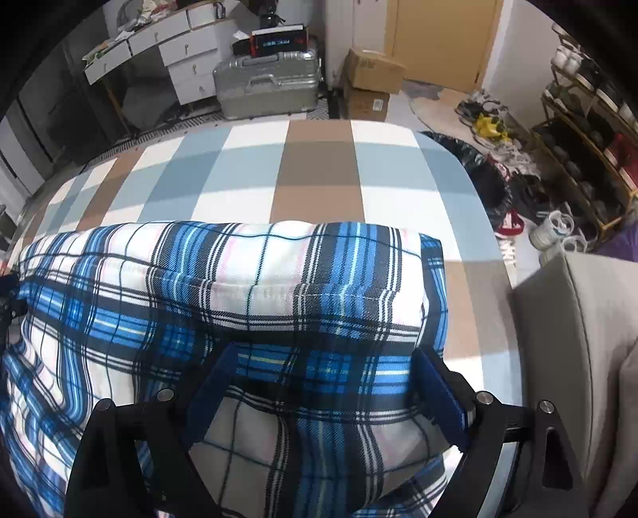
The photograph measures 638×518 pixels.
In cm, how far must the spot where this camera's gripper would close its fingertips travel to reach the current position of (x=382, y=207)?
8.2

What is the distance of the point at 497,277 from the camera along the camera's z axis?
0.373ft

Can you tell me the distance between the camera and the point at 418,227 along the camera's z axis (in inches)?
5.06

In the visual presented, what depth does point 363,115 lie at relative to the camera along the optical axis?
790mm

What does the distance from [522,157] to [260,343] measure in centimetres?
113.4

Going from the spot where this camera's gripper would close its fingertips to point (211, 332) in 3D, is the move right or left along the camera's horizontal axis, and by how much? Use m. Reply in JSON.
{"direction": "left", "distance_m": 0.055}

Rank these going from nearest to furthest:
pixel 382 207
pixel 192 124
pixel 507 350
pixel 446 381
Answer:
1. pixel 446 381
2. pixel 507 350
3. pixel 382 207
4. pixel 192 124

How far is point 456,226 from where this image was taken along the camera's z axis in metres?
0.128

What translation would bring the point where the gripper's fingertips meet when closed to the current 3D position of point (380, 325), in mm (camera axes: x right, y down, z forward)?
(19, -18, -39)

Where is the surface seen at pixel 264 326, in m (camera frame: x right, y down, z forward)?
(-0.026, 0.021, 0.097)

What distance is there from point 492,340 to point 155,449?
0.141 metres

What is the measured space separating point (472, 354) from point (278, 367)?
90mm

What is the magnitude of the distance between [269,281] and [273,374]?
0.128 ft

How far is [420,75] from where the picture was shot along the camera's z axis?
1074mm

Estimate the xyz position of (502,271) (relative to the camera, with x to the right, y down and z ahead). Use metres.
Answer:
(0.102, -0.002, 0.115)

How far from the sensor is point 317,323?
0.092 metres

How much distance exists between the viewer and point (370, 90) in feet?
2.242

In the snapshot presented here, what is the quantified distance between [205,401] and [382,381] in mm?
67

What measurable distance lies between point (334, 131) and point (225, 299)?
0.150 meters

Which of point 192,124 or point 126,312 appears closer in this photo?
point 126,312

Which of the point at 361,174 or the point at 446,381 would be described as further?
the point at 361,174

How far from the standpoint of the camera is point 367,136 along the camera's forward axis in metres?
0.164

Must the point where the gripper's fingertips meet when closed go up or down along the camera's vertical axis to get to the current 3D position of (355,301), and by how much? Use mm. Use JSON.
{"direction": "up", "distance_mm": 27}

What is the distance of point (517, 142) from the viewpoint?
74.2cm

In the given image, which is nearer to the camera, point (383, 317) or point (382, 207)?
point (383, 317)

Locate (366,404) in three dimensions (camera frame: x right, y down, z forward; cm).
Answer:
(1.6, 5.1, 8.7)

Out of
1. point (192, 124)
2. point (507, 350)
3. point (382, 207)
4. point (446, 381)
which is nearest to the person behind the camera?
point (446, 381)
